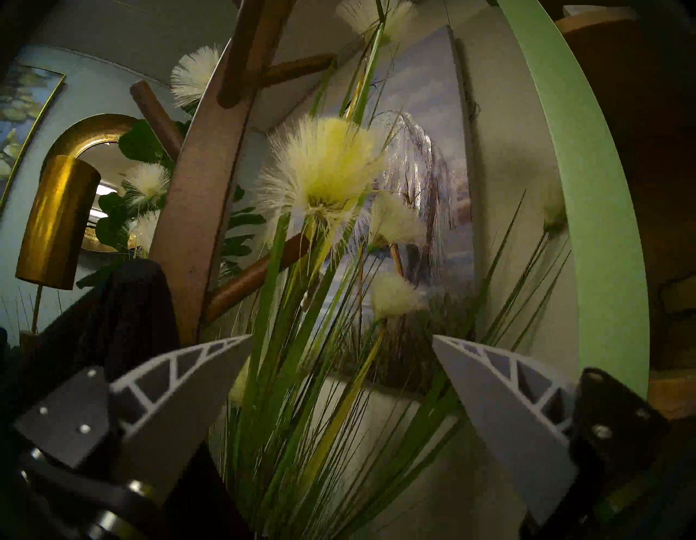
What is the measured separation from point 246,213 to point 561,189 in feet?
3.468

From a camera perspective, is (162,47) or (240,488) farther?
(162,47)

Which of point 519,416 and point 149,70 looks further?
point 149,70

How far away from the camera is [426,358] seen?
0.519 m

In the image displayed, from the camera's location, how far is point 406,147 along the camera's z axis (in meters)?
0.691

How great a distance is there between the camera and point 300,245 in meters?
0.312

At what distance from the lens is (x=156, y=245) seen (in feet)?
0.748

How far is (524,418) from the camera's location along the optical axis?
0.056 meters

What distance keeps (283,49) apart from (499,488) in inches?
71.01

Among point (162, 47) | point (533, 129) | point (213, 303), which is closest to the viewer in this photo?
point (213, 303)

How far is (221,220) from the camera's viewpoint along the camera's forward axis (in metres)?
0.257

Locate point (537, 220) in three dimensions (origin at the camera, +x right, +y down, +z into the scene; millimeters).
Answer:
(358, -87, 450)

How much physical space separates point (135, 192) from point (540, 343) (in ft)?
3.645

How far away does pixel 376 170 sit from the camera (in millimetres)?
217

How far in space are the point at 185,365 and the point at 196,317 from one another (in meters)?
0.173

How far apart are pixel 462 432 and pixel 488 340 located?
0.594ft

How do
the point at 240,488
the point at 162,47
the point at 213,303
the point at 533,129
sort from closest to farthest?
the point at 213,303
the point at 240,488
the point at 533,129
the point at 162,47

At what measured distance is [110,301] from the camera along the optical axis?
4.94 inches

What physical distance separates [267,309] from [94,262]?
4.414 feet

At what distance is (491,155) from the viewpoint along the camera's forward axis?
55.1cm

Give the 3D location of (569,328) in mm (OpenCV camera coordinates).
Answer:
(361, 96, 371)

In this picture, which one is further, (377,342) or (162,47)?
(162,47)

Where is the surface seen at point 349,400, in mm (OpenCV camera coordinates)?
(12, 260, 504)
